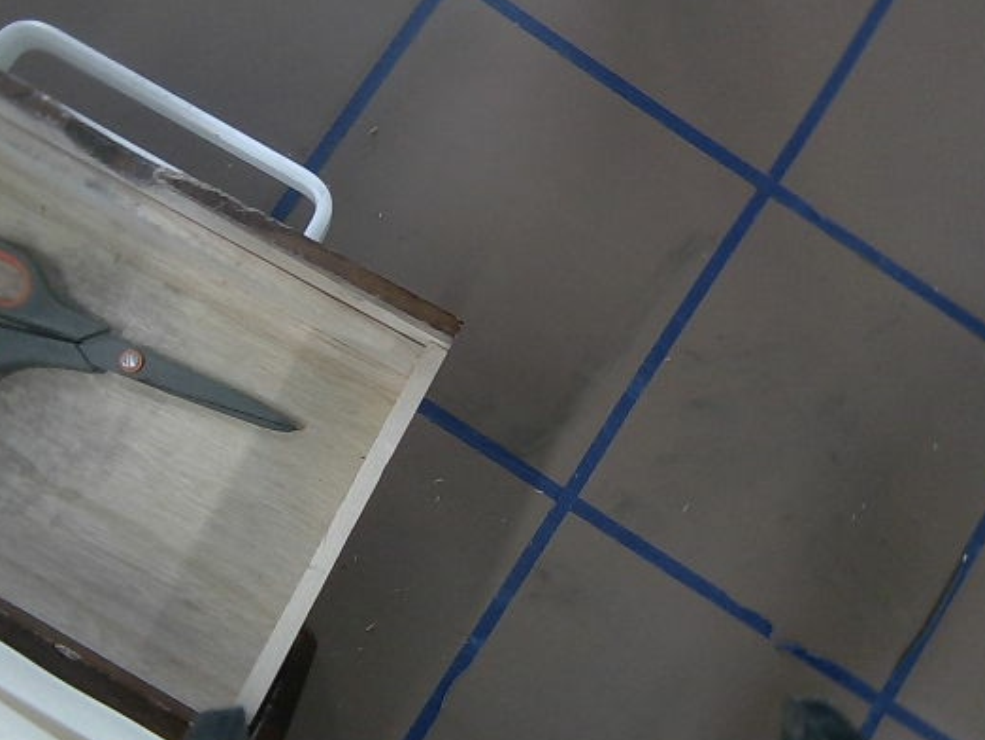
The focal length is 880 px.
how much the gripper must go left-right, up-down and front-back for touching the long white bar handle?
To get to the long white bar handle: 19.6 centimetres to the left, 19.6 centimetres up and 24.0 centimetres forward.
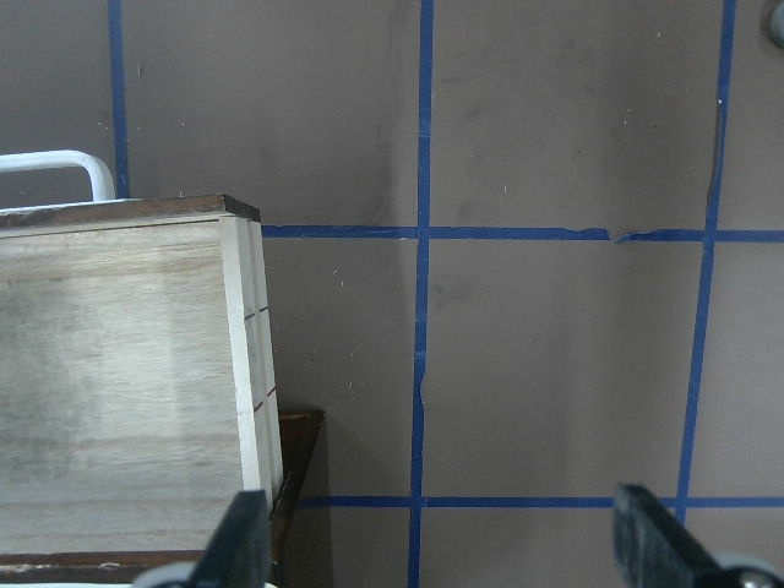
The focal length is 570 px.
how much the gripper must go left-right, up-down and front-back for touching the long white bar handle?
To get to the long white bar handle: 20.7 centimetres to the left, 11.6 centimetres up and 16.4 centimetres forward.
